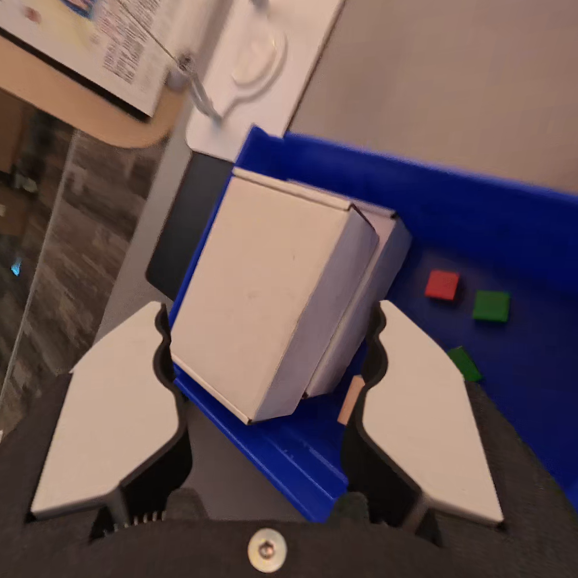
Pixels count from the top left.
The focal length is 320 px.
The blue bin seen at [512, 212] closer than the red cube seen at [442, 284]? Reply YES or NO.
YES

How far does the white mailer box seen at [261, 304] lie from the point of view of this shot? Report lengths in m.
Around 0.219 meters

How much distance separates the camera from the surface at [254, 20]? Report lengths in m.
Around 0.425 meters

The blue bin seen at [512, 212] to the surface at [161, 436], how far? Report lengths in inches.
Around 7.8 inches

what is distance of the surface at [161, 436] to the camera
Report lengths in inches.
Around 2.6 inches

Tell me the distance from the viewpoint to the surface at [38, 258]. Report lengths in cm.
Around 236.9 centimeters

